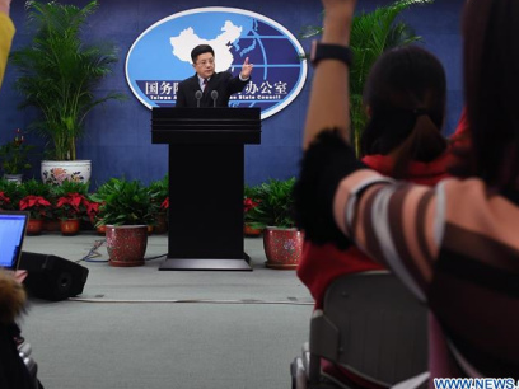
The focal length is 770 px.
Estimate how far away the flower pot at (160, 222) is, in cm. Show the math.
Endpoints: (161, 212), (159, 234)
Physical size ≈ 22.5 cm
Size in the image = √((161 − 159)² + (234 − 212)²) = 22 px
Distance from the camera = focal length × physical size / size in the image = 770 × 22.5 / 22 = 787.5 cm
